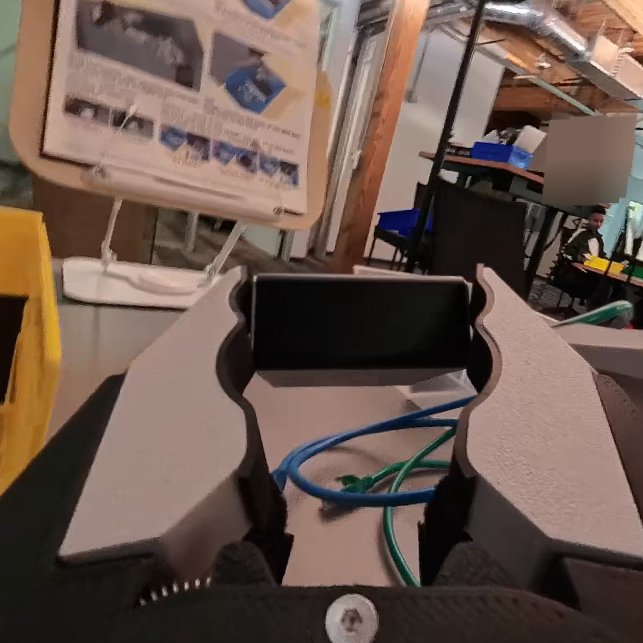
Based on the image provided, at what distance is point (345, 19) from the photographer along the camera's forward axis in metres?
4.036

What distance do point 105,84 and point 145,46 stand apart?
0.063m

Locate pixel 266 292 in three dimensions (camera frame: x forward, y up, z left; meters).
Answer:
(0.122, 0.008, 0.013)

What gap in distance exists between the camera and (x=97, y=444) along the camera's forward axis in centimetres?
8.1

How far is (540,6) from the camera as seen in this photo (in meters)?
3.764

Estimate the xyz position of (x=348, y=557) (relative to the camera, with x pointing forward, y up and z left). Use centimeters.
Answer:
(25.6, -13.1, -1.8)

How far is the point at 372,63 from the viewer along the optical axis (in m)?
4.770

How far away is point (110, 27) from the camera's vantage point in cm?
48.1

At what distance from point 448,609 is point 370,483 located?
0.901 ft

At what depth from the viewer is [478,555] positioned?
2.35 inches

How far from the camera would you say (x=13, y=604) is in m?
0.061

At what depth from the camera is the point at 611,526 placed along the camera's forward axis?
60 mm

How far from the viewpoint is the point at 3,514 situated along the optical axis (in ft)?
0.236

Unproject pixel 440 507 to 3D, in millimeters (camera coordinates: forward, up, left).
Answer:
(271, -112, -75)
